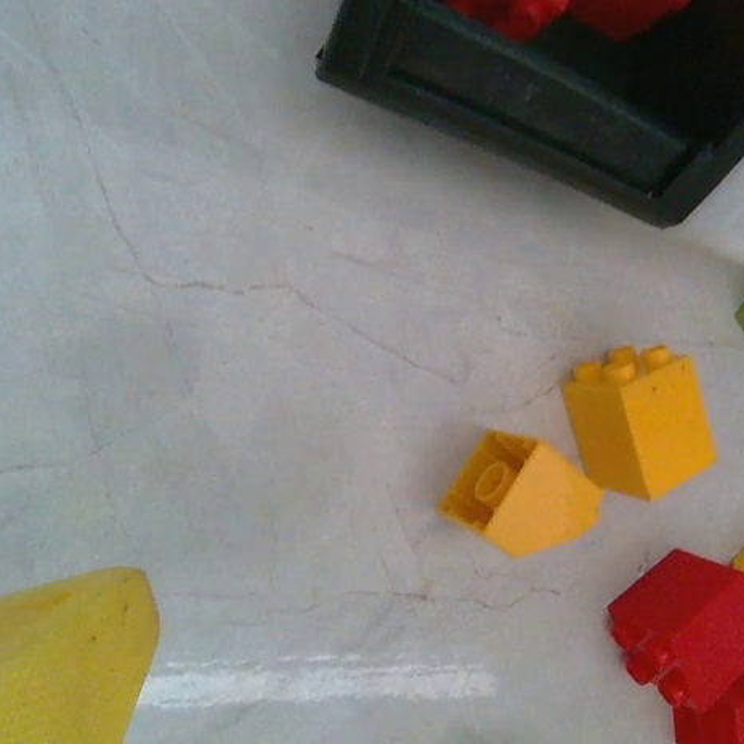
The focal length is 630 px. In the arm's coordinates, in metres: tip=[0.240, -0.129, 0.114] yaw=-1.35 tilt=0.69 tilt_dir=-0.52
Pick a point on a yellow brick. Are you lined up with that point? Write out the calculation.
Yellow brick: pixel (635, 406)
Where the gripper would land if lowered vertically: (299, 497)
Gap right in the picture ≈ 0.095 m
Gap up in the picture ≈ 0.024 m
Picture right, in the arm's axes = (cos(yaw), sin(yaw)) = (cos(-1.35), sin(-1.35)) = (0.219, -0.976)
Picture up, in the arm's axes = (-sin(yaw), cos(yaw)) = (0.976, 0.219)
Move = gap right × picture right + gap up × picture up = 0.095 × (0.219, -0.976) + 0.024 × (0.976, 0.219) = (0.044, -0.087) m
Target = tip + move = (0.240, -0.129) + (0.044, -0.087) = (0.284, -0.216) m
Length of the move = √(0.044² + (-0.087)²) = 0.097 m
Lined up (within 0.02 m)? 0.097 ≥ 0.02, so no
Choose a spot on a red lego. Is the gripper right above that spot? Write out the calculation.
Red lego: pixel (688, 630)
Where the gripper would land if lowered vertically: (299, 497)
Gap right in the picture ≈ 0.119 m
Gap up in the picture ≈ -0.050 m
Picture right, in the arm's axes = (cos(yaw), sin(yaw)) = (cos(-1.35), sin(-1.35)) = (0.219, -0.976)
Picture up, in the arm's axes = (-sin(yaw), cos(yaw)) = (0.976, 0.219)
Move = gap right × picture right + gap up × picture up = 0.119 × (0.219, -0.976) + (-0.050) × (0.976, 0.219) = (-0.023, -0.127) m
Target = tip + move = (0.240, -0.129) + (-0.023, -0.127) = (0.217, -0.256) m
Length of the move = √((-0.023)² + (-0.127)²) = 0.129 m
Lined up (within 0.02 m)? 0.129 ≥ 0.02, so no
